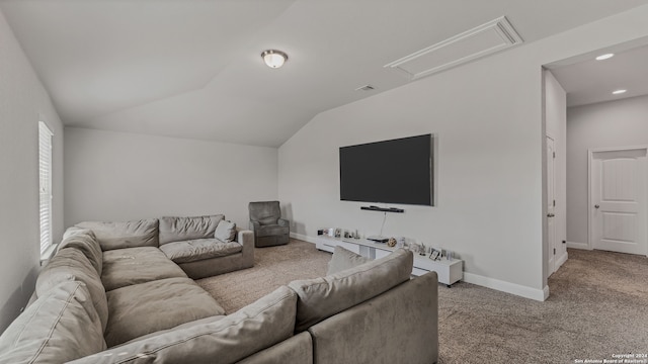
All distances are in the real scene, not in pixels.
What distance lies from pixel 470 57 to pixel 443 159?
1270mm

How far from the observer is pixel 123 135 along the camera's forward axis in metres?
5.03

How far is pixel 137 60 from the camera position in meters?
2.45

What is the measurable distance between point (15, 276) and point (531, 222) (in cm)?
449

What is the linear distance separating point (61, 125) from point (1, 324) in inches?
147

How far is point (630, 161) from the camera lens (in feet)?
15.3

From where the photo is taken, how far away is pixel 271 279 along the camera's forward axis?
3670mm

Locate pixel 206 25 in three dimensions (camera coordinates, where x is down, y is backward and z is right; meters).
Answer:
(-1.23, -2.17, -0.93)

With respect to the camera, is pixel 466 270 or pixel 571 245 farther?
pixel 571 245

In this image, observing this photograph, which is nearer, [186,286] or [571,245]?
[186,286]

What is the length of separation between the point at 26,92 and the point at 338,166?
4119 mm

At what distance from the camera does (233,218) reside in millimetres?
6359

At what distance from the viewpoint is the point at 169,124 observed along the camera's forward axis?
5.05m

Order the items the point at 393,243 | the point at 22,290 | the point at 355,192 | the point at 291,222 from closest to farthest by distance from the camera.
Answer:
the point at 22,290, the point at 393,243, the point at 355,192, the point at 291,222

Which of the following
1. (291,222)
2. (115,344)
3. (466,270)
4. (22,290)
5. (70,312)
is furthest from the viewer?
(291,222)

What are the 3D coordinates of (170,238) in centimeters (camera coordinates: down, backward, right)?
(85, -417, -232)

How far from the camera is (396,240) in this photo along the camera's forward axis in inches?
165

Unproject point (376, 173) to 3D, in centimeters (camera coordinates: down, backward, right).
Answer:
(-14, -450, 85)

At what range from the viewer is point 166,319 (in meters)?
1.78

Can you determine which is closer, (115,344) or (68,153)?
(115,344)

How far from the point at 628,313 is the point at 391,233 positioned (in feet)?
8.46

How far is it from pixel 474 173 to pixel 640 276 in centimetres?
255

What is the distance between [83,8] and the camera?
162 cm
